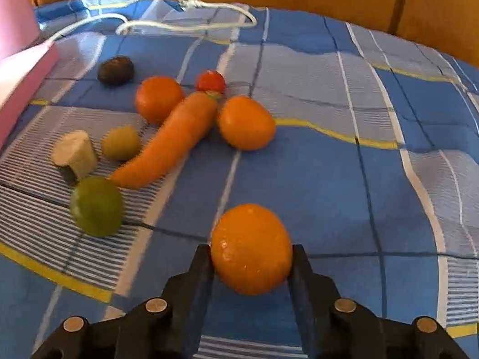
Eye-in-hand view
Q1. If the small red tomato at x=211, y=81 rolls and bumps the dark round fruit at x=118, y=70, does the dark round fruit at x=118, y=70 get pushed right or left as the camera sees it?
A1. left

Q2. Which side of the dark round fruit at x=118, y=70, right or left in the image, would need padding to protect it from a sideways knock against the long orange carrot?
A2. right

